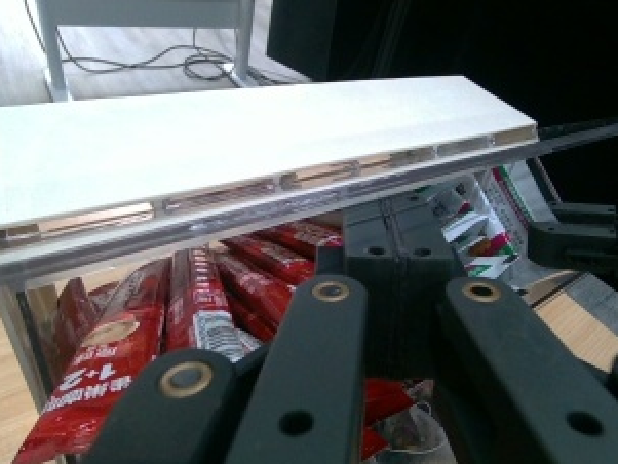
For my depth test, please say which of the spot at (452,208) and the spot at (31,165) is the farther object.
Answer:
spot at (452,208)
For my depth test, please say which of the spot at (9,42) and the spot at (128,136) is the farther object.
Answer:
spot at (9,42)
For my depth test, please say which of the spot at (409,25) and the spot at (596,173) is the farther object.
Answer:
spot at (409,25)
I need to know if the spot at (191,284) is closer than 4in to the camera. Write 1 for yes and 0 for no.
Answer:
0
